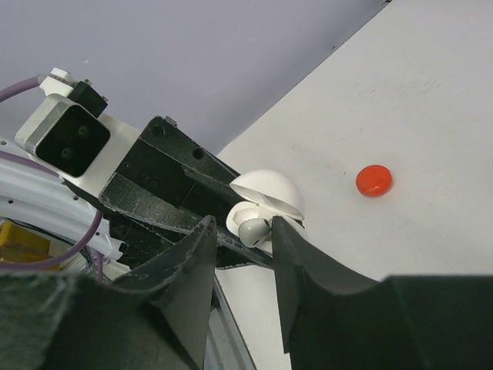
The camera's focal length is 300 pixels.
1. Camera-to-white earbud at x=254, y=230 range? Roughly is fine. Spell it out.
fifteen centimetres
